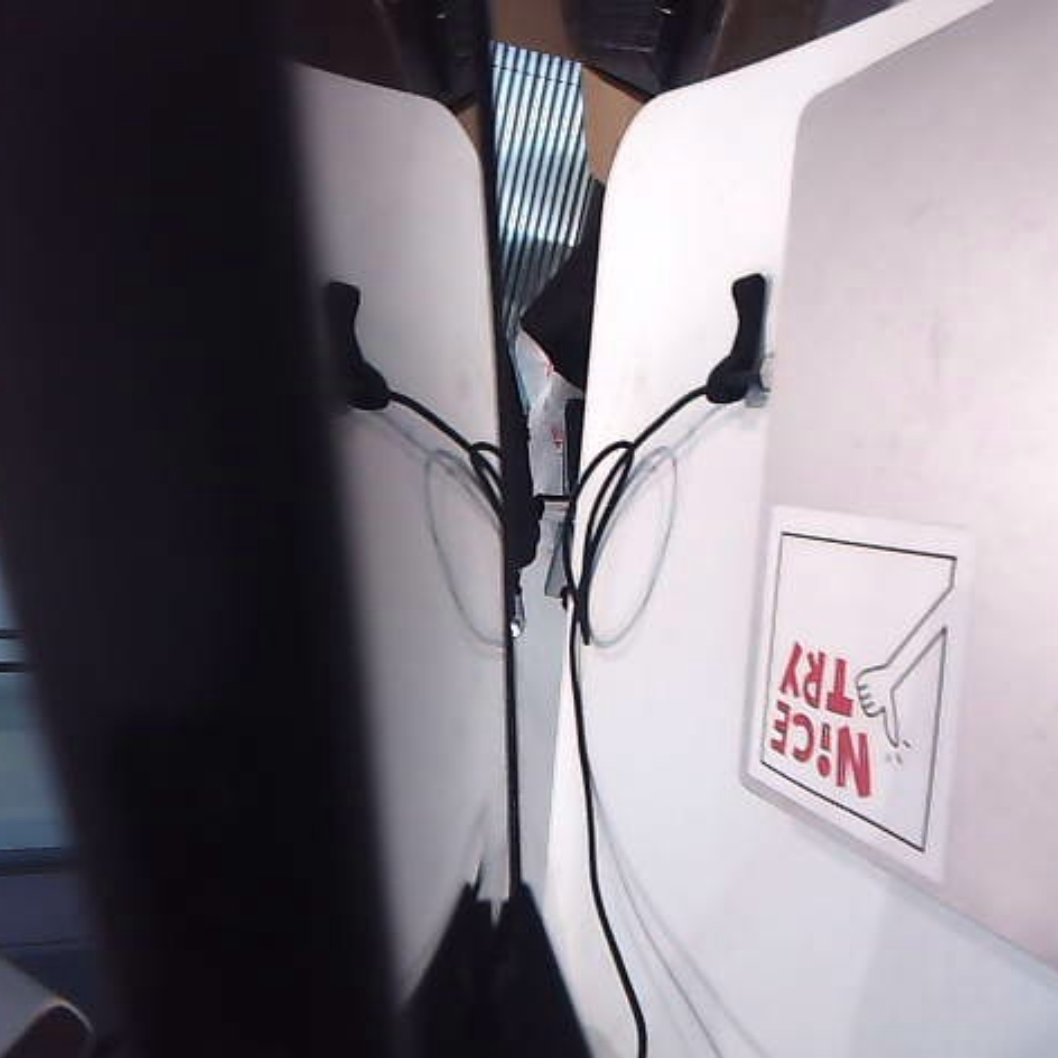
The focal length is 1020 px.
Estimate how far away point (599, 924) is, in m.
0.48
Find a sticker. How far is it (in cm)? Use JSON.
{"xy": [866, 595], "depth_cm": 28.9}
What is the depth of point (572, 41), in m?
1.92
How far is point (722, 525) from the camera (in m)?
0.41
